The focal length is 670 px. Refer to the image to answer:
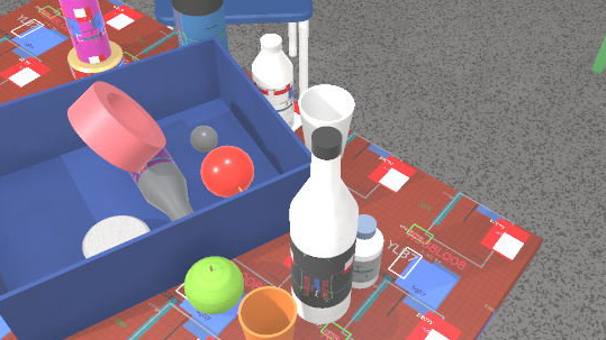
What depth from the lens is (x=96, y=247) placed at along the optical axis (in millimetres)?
888

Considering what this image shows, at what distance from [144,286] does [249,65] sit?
1723mm

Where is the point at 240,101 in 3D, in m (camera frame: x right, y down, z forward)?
(-0.094, -0.104, 1.047)

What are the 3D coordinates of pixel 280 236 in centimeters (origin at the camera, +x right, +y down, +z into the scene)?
(-3.1, 9.3, 94.4)

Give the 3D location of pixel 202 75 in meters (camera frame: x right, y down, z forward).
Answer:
(-0.154, -0.146, 1.080)

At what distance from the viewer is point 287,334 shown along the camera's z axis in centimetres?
75.1

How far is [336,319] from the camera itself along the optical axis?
85.3 centimetres

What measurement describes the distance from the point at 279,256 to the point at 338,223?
0.233m

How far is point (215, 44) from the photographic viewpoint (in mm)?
1043

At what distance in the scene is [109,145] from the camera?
34.00 inches

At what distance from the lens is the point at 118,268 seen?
809 mm

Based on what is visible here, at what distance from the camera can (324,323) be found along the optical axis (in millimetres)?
851

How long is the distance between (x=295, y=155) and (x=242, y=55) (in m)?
1.673

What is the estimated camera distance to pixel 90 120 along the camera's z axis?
2.825 ft

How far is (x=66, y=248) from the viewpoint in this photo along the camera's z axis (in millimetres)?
930
